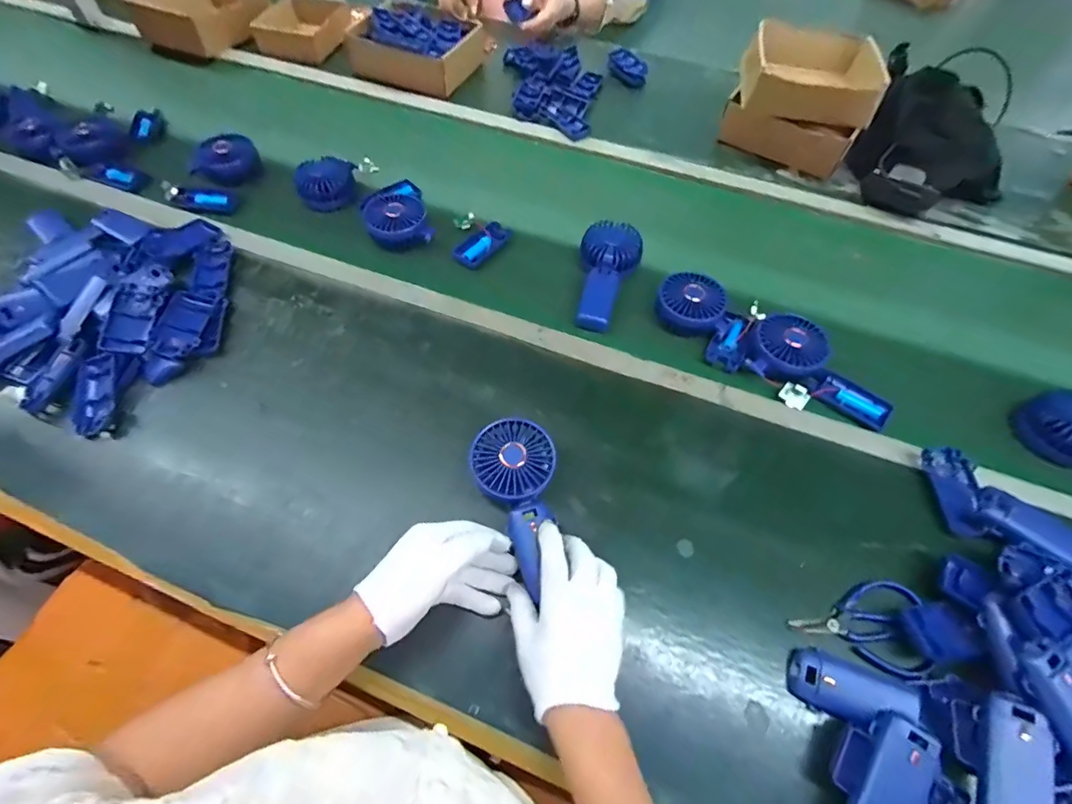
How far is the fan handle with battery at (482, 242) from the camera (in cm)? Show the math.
Endpoints: (460, 264), (505, 227)
Actual span ~ 8.7 cm
Span in pixels = sqrt((505 - 460)**2 + (264 - 227)**2) = 58 px
Focal length ~ 490 px
Depth = focal length * actual span / span in pixels = 490 * 8.7 / 58 = 73.5 cm
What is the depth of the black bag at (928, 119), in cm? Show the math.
Endpoints: (906, 42), (906, 217)
Actual span ~ 29.2 cm
Span in pixels = 217 - 42 = 175 px
Depth = focal length * actual span / span in pixels = 490 * 29.2 / 175 = 81.8 cm
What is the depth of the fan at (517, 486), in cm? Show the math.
Endpoints: (470, 449), (539, 599)
Actual span ~ 16.5 cm
Span in pixels = sqrt((539 - 470)**2 + (599 - 449)**2) = 165 px
Depth = focal length * actual span / span in pixels = 490 * 16.5 / 165 = 49.0 cm
